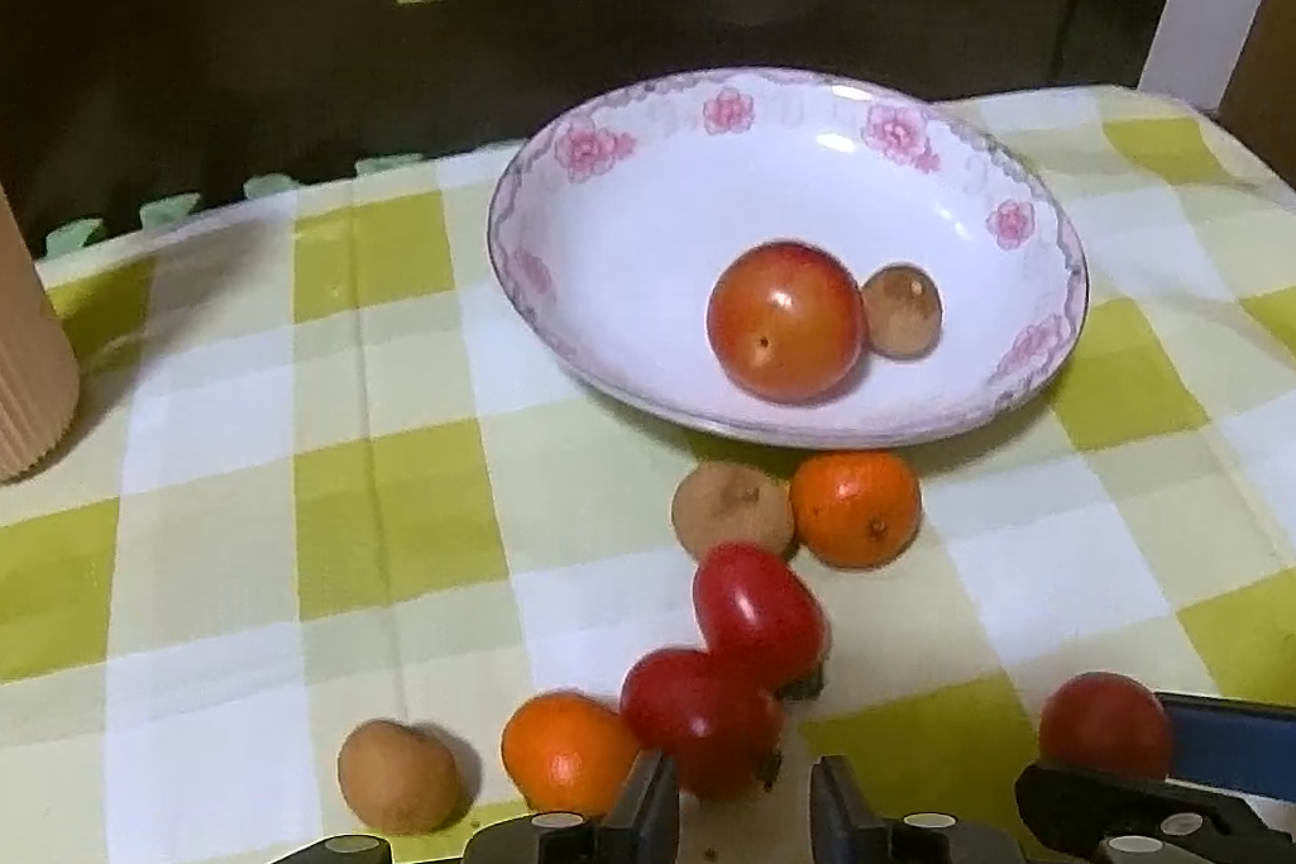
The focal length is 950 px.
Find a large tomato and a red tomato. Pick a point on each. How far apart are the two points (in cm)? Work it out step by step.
Large tomato: pixel (689, 707), depth ≈ 19.7 cm
Red tomato: pixel (788, 324), depth ≈ 24.4 cm
Offset across the image ≈ 9.6 cm
Depth offset = 24.4 - 19.7 = 4.7 cm
Straight-line distance = √(offset across the image² + depth offset²) = √(9.6² + 4.7²) = 10.7 cm
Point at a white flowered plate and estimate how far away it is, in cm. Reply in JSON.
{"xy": [632, 199], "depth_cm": 30.9}
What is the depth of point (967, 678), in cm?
23.5
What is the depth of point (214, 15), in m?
0.258
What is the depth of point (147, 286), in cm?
28.1
